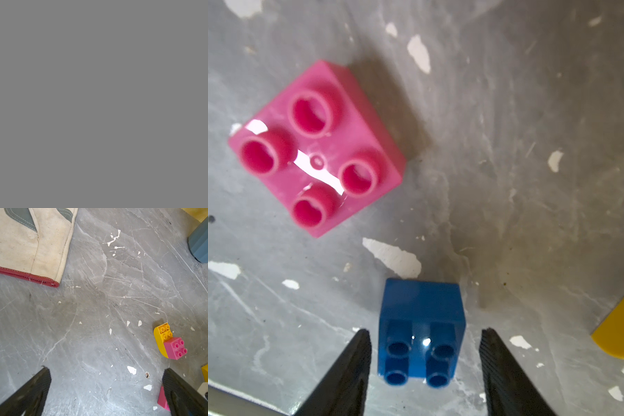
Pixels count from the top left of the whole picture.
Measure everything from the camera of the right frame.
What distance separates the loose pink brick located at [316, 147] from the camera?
The depth is 6.1 centimetres.
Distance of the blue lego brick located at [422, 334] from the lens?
The camera is 8.8 centimetres from the blue lego brick located at [422, 334].
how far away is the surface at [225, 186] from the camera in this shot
About 8.5 centimetres.
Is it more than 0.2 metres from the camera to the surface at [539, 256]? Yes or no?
no
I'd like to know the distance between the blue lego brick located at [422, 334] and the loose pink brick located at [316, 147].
approx 7.1 centimetres
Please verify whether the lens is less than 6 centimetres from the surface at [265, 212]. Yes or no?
no
